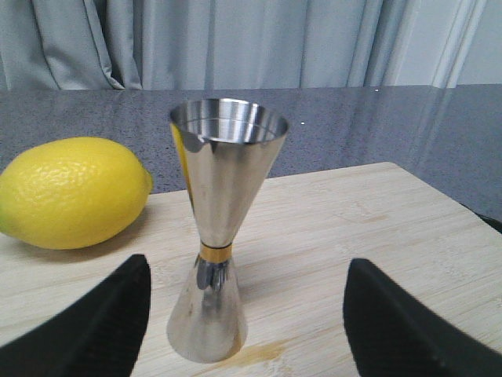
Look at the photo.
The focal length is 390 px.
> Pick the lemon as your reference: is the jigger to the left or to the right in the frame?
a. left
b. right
b.
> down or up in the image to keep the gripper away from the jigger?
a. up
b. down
b.
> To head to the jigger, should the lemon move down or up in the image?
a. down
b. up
b.
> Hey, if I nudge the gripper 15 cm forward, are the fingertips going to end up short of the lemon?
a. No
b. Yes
a.
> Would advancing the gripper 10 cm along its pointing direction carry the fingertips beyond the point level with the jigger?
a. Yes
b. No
a.
